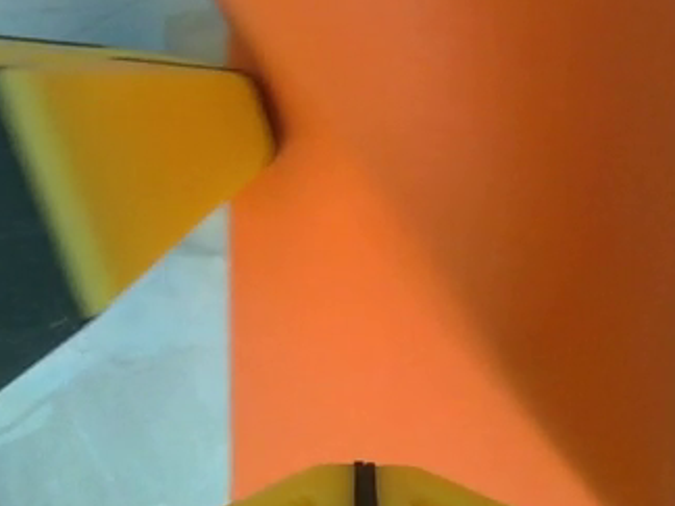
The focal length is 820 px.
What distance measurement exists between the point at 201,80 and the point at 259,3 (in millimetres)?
17

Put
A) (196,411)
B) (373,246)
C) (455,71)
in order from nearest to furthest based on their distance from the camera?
(455,71), (373,246), (196,411)

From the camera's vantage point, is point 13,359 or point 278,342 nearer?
point 13,359

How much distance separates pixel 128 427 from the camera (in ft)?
0.72

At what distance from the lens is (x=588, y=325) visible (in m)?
0.10

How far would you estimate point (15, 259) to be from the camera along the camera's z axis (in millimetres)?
110

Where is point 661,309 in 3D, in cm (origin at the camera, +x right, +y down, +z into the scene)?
(3.6, 0.6, 9.1)

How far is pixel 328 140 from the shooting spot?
12.5cm

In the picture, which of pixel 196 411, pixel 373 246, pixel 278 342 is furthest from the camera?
pixel 196 411

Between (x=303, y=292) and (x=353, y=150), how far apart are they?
0.102 feet

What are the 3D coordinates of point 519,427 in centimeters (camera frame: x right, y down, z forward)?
(2.5, 2.4, 11.3)

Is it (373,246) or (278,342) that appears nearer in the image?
(373,246)

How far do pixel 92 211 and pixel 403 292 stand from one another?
46 millimetres

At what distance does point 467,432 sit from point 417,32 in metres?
0.06

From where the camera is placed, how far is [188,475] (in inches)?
7.87

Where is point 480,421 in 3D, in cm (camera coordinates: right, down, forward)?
(2.0, 2.4, 11.8)

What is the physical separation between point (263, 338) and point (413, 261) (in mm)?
47

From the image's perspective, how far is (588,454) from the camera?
10.4cm

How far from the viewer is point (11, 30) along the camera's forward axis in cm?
20.5

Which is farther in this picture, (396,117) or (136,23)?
(136,23)

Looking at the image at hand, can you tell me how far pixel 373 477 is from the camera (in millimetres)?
87

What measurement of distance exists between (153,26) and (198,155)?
0.04 metres

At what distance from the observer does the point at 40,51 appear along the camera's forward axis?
5.05 inches
